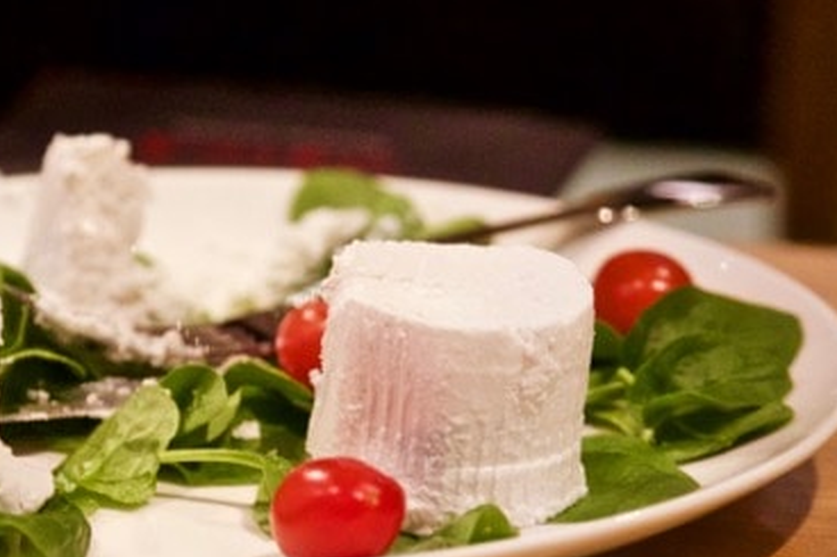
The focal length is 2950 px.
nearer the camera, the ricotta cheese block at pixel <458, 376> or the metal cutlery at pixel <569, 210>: the ricotta cheese block
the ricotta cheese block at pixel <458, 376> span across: 6.2 cm
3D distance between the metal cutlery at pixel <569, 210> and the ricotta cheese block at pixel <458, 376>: 15.4 cm
